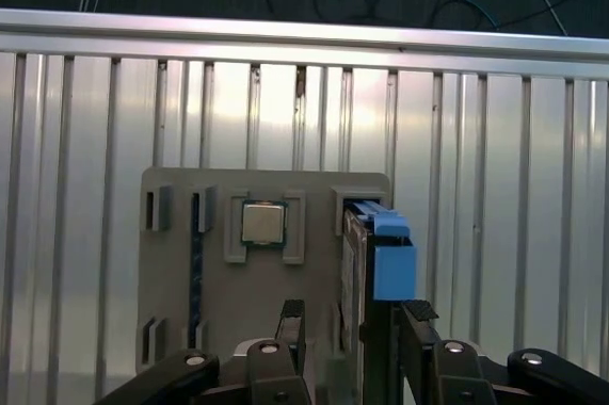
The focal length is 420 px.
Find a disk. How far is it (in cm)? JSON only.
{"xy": [383, 256], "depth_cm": 20.5}
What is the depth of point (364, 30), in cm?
36.7
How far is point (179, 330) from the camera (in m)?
0.35
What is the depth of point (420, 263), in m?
0.37
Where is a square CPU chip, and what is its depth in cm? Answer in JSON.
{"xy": [263, 223], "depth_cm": 34.1}
